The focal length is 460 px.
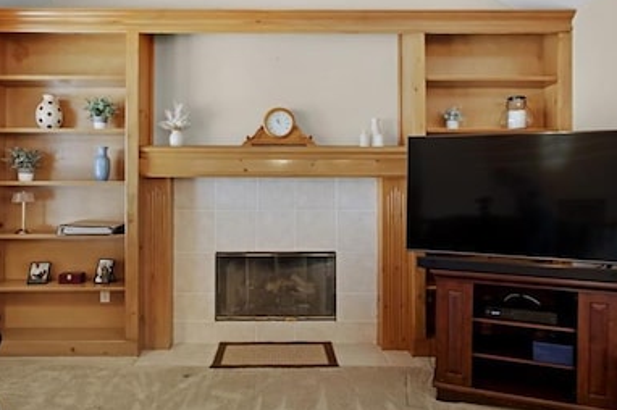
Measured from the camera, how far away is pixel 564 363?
242cm

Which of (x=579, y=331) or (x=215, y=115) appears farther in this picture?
(x=215, y=115)

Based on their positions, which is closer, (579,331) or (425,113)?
(579,331)

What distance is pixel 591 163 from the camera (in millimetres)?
2414

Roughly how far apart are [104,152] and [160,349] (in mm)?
1437

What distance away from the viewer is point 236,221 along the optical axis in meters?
3.39

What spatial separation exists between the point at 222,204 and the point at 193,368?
1144mm

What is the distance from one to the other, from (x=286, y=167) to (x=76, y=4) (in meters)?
1.89

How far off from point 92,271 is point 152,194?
2.39 ft

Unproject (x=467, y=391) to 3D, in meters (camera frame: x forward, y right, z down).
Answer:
(2.54, 0.83, 0.99)

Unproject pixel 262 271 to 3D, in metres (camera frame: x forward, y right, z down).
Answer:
(3.43, -0.35, 0.49)

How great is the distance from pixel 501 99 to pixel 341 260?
165 cm

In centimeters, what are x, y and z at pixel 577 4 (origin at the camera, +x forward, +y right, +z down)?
(308, 173, -130)

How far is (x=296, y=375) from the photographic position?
2.86m

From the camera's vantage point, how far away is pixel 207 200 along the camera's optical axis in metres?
3.37

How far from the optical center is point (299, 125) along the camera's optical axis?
10.9ft

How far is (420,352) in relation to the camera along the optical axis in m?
3.23

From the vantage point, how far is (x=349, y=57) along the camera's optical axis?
3.33 meters

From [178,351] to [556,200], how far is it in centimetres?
254

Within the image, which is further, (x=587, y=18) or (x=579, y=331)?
(x=587, y=18)

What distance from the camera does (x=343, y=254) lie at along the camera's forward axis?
11.3 feet
